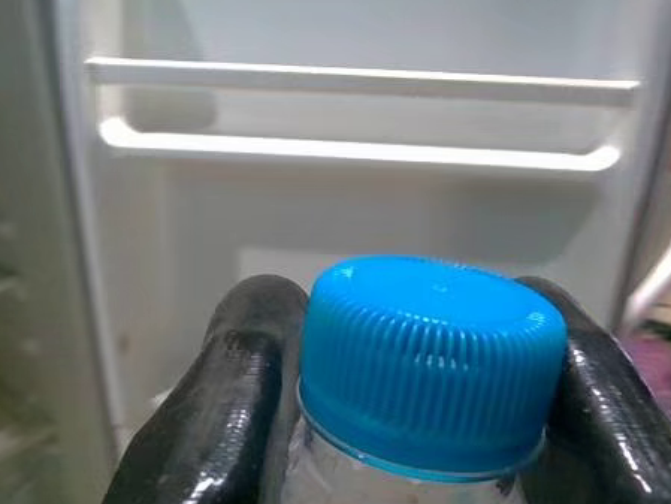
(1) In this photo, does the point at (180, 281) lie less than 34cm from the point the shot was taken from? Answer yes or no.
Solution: No.
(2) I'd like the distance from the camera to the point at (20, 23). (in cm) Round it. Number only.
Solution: 45
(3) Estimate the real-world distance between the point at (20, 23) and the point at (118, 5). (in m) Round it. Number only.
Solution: 0.12
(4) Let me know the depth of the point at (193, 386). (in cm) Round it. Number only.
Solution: 7
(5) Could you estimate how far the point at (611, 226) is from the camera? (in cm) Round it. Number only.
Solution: 36
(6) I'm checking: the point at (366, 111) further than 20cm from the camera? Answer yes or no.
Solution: Yes.
